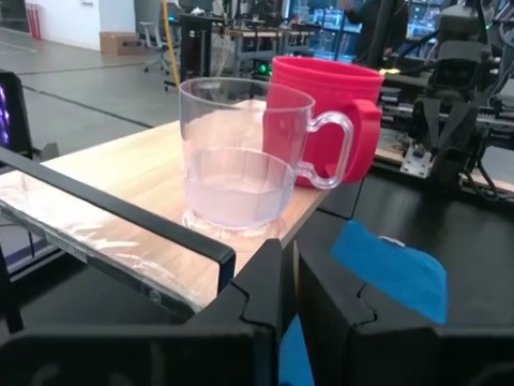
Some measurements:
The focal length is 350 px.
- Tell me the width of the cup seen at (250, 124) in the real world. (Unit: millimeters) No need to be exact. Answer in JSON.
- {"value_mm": 91}
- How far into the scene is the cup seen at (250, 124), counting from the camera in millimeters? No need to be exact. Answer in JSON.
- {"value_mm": 163}
